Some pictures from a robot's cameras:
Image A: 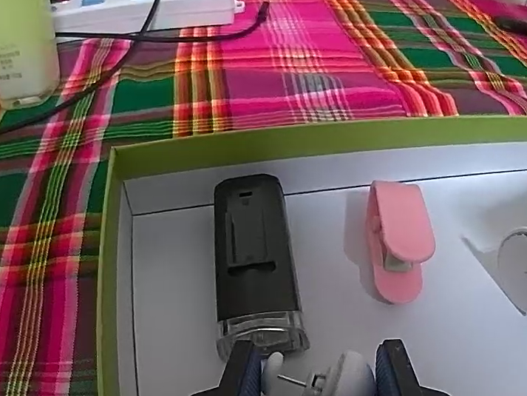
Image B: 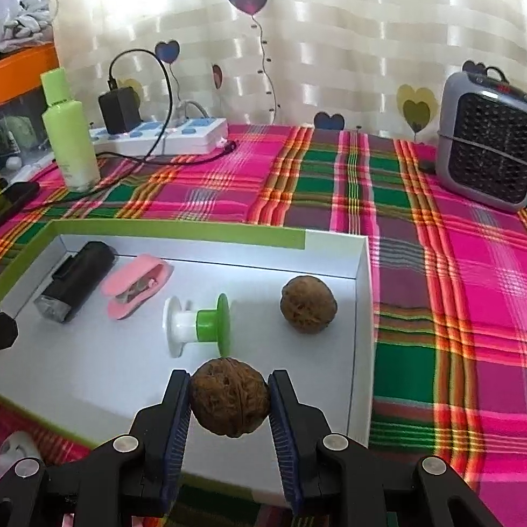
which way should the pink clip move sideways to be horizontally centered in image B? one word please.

Right

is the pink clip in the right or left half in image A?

Right

